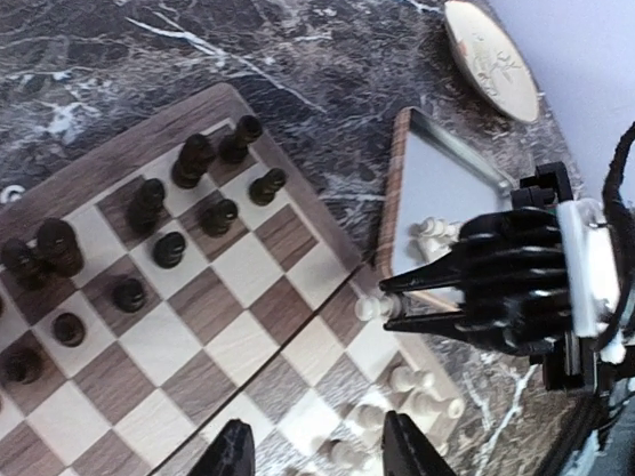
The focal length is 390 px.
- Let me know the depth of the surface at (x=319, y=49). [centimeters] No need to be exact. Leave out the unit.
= 31
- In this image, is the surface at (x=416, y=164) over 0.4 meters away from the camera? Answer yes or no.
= no
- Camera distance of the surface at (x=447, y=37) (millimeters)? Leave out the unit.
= 445
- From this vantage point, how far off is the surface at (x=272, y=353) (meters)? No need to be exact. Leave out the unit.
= 0.20
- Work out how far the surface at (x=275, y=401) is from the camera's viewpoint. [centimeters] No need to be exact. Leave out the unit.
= 20
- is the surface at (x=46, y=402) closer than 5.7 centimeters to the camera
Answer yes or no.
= no
